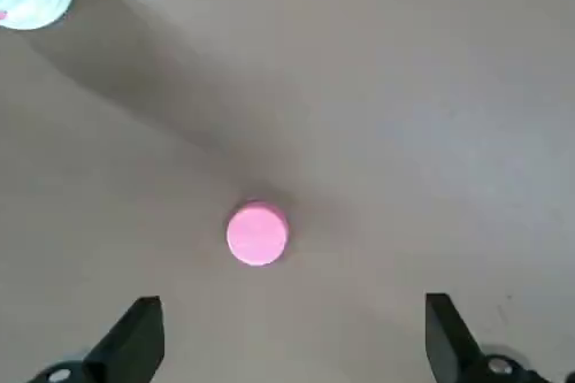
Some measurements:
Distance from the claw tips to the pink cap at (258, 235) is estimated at 13.8 centimeters.
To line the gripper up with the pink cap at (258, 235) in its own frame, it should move 3.4 centimeters left and 2.2 centimeters down.
